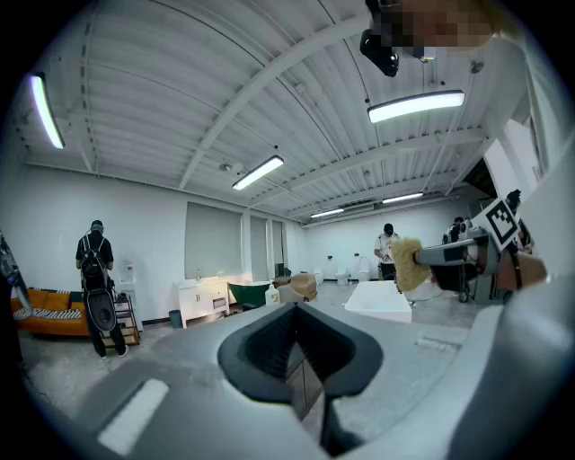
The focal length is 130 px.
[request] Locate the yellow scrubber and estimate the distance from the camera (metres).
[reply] x=407, y=263, 0.2 m
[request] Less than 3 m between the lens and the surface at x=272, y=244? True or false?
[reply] false
